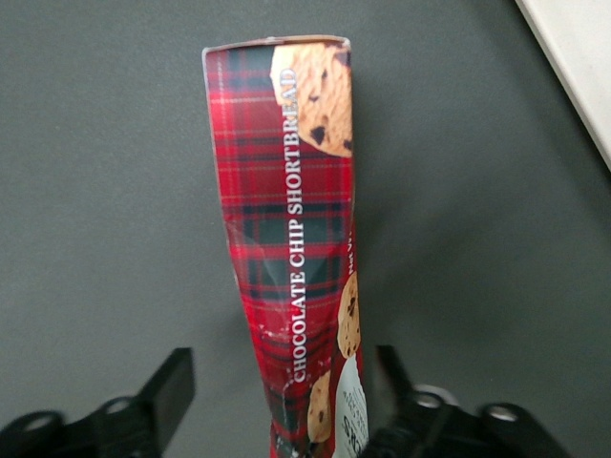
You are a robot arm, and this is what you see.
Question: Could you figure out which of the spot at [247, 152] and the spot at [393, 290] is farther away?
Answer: spot at [393, 290]

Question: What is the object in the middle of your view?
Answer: It is a red tartan package of chocolate chip shortbread.

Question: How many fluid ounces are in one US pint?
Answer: There are 16 US fluid ounces in one US pint.

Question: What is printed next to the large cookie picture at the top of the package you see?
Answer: The end of the white word "SHORTBREAD" is printed next to it.

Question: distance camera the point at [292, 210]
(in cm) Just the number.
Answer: 11.4

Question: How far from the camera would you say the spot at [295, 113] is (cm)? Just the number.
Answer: 10.6

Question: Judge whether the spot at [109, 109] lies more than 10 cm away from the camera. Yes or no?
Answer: Yes.

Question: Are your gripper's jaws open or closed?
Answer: Open

